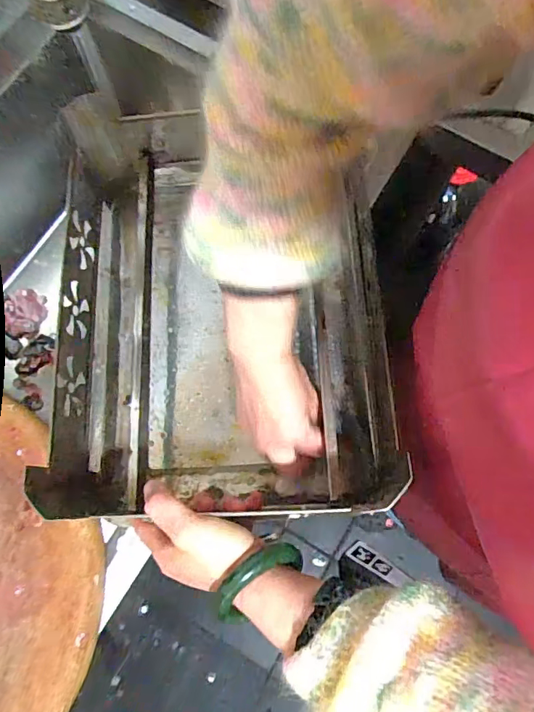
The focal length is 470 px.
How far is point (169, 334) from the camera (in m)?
0.425
